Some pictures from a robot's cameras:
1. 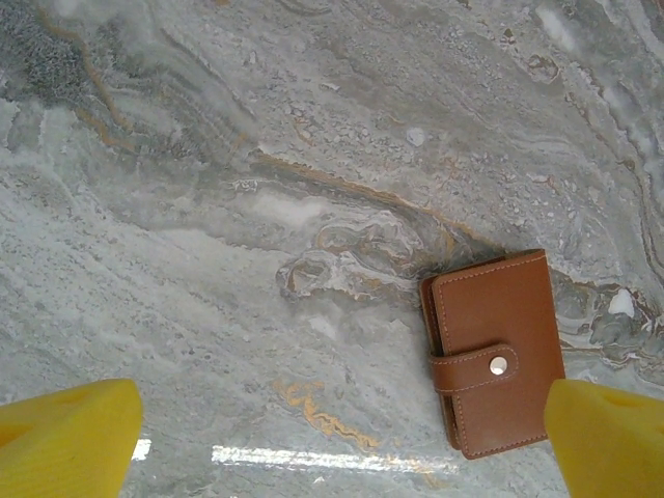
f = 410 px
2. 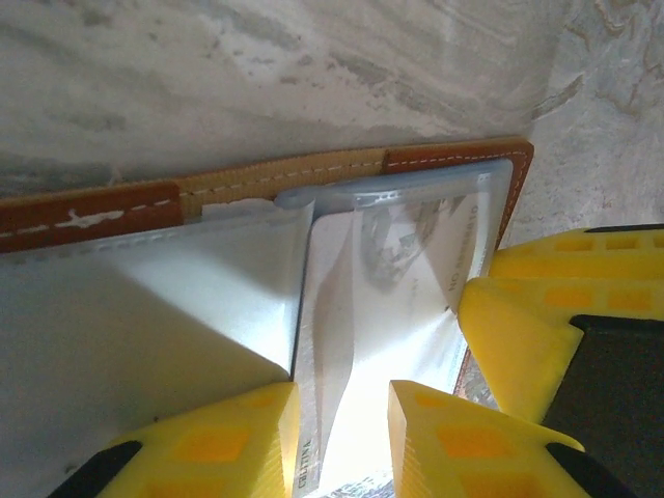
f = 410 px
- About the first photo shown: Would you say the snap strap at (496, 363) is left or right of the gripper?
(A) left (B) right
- B
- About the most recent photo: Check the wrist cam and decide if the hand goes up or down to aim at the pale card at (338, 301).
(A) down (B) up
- B
